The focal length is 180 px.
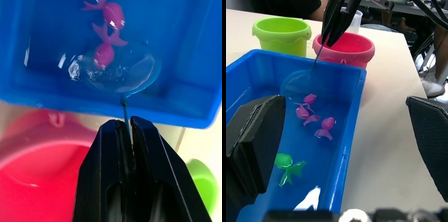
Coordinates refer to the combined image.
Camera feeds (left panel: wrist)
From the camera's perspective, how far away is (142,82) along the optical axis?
176mm

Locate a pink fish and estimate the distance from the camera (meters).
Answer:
(103,55), 0.173 meters

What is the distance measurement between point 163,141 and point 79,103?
0.074 m

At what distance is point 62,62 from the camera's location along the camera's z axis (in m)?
0.165

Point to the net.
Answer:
[120, 74]

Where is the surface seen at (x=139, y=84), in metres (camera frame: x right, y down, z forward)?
(0.027, -0.025, 0.174)

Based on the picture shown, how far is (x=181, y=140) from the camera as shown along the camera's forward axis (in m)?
0.271

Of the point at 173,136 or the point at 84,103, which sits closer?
the point at 84,103

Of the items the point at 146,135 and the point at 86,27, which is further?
the point at 86,27

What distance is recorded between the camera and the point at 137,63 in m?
0.183

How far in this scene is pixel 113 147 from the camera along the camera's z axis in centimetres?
6.6

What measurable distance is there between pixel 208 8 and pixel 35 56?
0.626ft

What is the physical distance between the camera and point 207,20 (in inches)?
7.76

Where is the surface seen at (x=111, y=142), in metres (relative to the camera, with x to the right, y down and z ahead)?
(0.000, 0.012, 0.069)

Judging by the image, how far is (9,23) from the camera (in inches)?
3.92

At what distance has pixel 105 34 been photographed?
170mm

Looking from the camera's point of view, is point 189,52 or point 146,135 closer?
point 146,135

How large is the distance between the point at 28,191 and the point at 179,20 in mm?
249

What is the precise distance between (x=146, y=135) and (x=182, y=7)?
0.193 m
